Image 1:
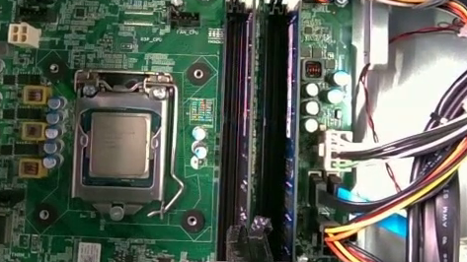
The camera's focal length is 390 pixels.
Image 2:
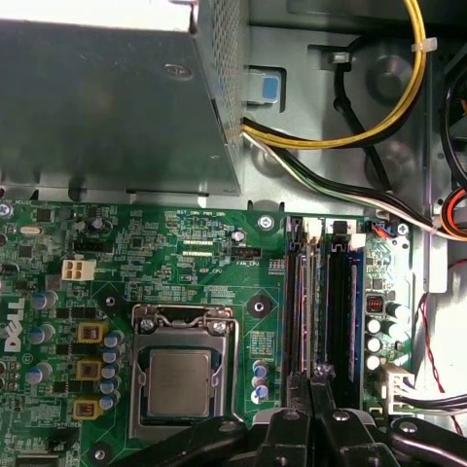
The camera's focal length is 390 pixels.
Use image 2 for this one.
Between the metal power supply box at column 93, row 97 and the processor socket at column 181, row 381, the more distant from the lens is the processor socket.
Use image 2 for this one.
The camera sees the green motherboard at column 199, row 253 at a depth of 19.8 cm.
